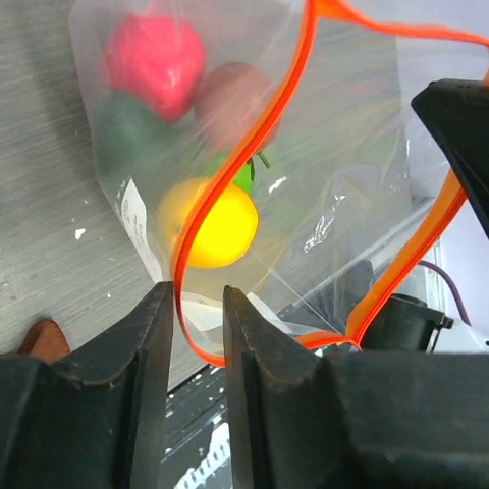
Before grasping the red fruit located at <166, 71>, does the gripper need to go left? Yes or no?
Yes
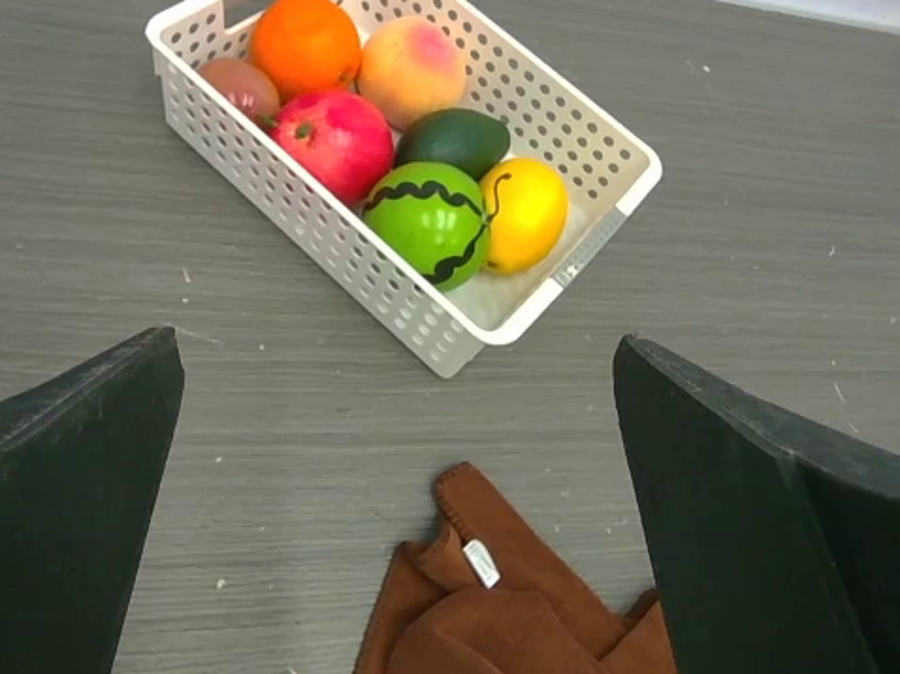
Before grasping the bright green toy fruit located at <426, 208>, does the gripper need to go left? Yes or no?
No
